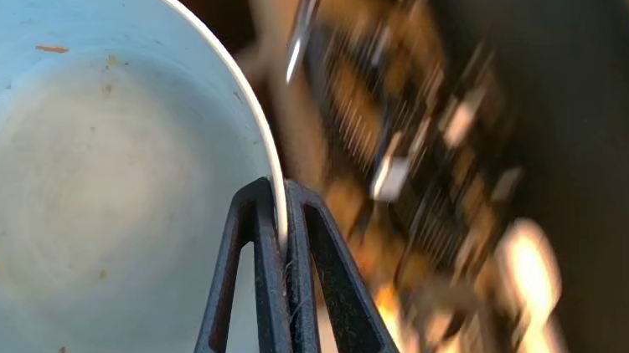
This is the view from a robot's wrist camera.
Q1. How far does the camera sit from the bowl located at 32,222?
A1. 167 mm.

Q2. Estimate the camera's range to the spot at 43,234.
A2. 168 mm.

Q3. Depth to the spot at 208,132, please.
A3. 157 mm.

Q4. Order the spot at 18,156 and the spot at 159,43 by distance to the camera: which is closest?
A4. The spot at 159,43.

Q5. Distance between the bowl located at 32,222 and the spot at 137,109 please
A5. 53 mm.

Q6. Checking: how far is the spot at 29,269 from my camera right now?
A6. 166 mm.

